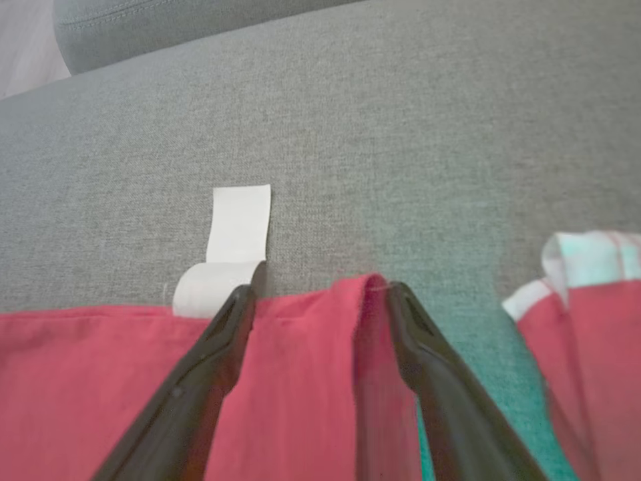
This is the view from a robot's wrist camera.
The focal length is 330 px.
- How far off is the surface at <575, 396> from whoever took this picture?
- 7.5 cm
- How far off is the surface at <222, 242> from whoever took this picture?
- 13.3 cm
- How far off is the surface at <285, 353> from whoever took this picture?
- 10.7 cm
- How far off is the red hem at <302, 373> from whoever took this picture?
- 10.2 cm
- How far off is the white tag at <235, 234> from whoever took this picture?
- 13.3 cm
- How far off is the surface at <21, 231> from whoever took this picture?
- 16.3 cm
